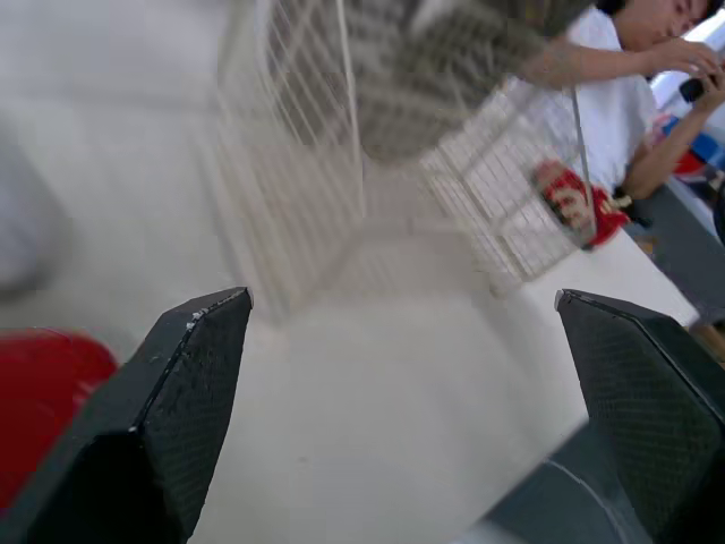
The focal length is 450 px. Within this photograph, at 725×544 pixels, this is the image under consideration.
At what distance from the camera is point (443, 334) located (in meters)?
0.360

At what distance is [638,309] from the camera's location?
0.264ft

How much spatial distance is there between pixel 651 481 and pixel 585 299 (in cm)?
3.6

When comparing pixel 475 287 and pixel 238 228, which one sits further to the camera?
pixel 475 287

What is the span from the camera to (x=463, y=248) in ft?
1.462

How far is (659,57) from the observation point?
893 millimetres

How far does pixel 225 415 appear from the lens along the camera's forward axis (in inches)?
3.27

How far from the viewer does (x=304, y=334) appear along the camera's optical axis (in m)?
0.284

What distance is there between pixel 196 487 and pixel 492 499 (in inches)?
10.97

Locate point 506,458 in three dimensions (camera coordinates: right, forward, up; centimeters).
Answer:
(10.2, 32.2, -13.6)

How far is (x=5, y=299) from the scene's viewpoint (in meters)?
0.204

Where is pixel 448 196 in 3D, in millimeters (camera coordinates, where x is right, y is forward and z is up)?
(87, 478, 79)

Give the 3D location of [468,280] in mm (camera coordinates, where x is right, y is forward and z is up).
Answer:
(96, 422, -9)

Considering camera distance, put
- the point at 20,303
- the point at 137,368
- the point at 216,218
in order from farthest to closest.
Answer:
the point at 216,218 > the point at 20,303 > the point at 137,368

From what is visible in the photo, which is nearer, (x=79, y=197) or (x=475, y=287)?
(x=79, y=197)

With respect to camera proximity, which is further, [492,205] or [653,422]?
[492,205]

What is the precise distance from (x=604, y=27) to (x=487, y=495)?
103.9 centimetres

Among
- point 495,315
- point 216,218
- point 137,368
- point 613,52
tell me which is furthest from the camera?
point 613,52

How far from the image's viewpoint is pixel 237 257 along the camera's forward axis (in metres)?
0.291

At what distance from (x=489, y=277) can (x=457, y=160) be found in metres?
0.134

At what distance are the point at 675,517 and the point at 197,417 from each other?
73 mm

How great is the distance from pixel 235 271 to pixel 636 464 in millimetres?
249

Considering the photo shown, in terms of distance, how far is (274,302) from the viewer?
0.287 meters
